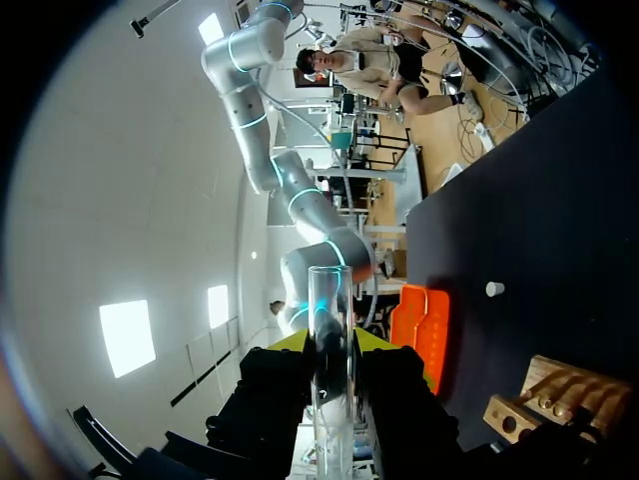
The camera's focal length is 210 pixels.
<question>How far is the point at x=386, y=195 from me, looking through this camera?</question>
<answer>About 339.6 centimetres from the camera.</answer>
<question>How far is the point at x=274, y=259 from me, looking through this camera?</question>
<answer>About 528.4 centimetres from the camera.</answer>
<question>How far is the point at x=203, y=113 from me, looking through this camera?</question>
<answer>About 200.6 centimetres from the camera.</answer>
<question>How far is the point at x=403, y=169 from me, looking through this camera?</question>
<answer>About 227.6 centimetres from the camera.</answer>
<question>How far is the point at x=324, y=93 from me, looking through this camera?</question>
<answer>About 520.4 centimetres from the camera.</answer>
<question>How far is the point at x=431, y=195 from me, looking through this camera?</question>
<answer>About 49.0 centimetres from the camera.</answer>
